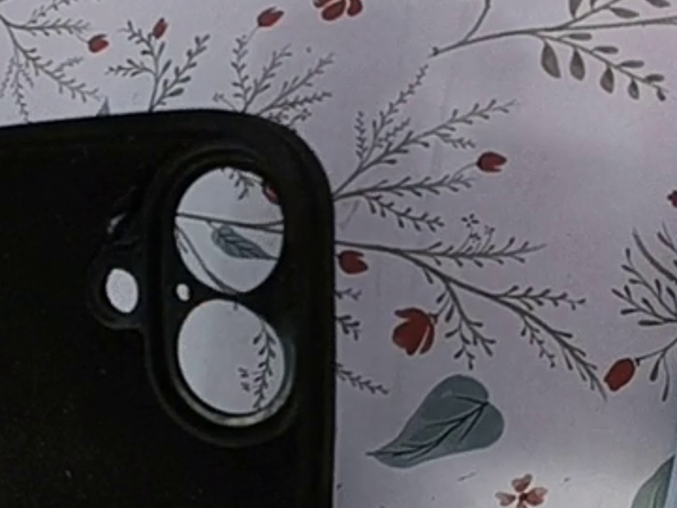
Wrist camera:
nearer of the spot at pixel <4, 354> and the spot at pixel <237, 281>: the spot at pixel <4, 354>
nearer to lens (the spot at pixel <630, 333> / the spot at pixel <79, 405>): the spot at pixel <79, 405>
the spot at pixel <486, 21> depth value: 16.6 centimetres
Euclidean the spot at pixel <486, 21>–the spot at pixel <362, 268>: 7.6 centimetres
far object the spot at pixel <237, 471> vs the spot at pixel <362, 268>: the spot at pixel <362, 268>
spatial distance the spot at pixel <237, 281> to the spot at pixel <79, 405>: 8.8 centimetres
